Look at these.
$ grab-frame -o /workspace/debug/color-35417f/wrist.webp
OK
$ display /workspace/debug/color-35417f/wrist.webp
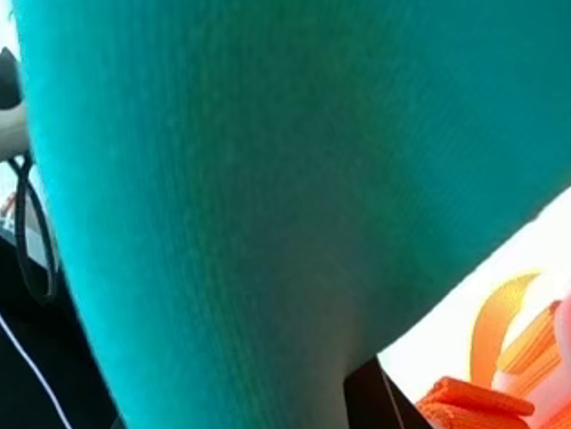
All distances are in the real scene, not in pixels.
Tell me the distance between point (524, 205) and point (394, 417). ~2.4 cm
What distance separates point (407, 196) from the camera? ~6.6 cm
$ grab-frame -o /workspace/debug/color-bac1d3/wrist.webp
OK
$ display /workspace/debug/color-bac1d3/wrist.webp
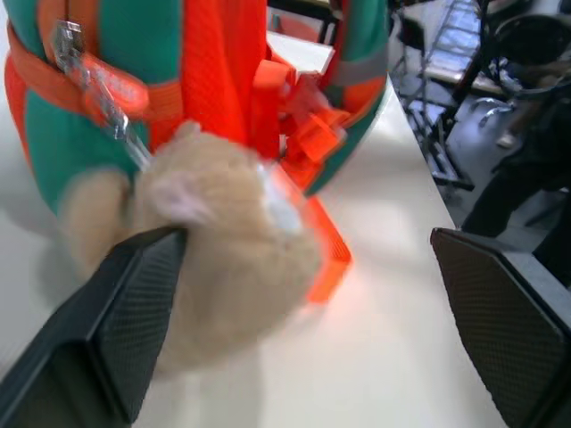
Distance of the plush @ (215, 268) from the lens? ~10.0 cm
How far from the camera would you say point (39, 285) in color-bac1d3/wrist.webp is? ~17.9 cm
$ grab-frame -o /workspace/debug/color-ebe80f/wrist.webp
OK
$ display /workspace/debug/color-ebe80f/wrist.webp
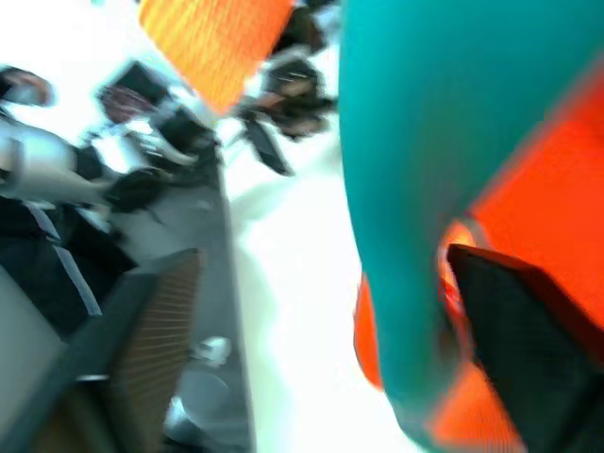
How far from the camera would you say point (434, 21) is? ~6.7 cm
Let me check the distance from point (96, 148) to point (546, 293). ~41.4 cm
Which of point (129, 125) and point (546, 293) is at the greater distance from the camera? point (129, 125)
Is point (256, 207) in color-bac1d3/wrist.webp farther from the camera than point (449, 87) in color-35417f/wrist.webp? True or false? true
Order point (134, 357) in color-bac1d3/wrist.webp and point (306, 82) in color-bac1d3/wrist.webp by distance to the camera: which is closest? point (134, 357) in color-bac1d3/wrist.webp
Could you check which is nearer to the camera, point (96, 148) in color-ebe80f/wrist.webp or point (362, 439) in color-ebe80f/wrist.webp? point (362, 439) in color-ebe80f/wrist.webp
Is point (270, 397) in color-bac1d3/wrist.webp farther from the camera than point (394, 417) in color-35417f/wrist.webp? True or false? true
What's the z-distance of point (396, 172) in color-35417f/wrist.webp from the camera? ~6.5 cm
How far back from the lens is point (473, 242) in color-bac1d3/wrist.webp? ~8.2 cm
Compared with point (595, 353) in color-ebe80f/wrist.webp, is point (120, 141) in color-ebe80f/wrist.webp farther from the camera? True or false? true
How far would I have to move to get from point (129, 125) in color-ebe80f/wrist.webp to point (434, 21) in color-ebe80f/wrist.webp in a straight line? ~40.3 cm
